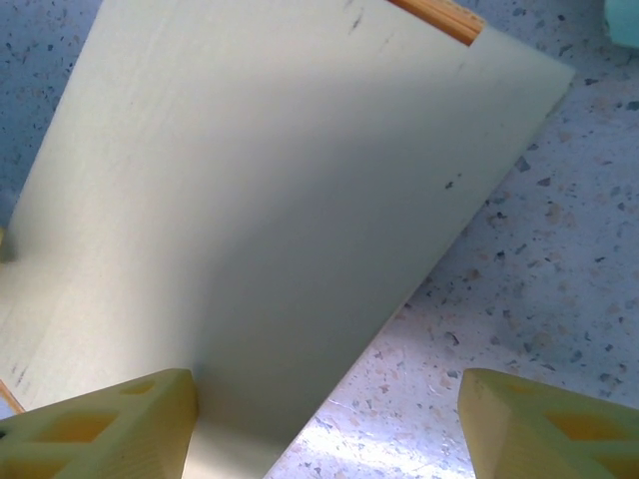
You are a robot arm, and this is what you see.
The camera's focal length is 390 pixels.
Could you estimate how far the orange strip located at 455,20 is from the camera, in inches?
2.8

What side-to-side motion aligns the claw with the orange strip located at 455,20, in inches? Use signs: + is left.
-0.9

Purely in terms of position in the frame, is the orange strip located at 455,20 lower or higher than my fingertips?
higher

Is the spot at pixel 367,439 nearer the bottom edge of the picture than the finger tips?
yes

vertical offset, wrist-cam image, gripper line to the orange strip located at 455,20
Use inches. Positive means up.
+3.0

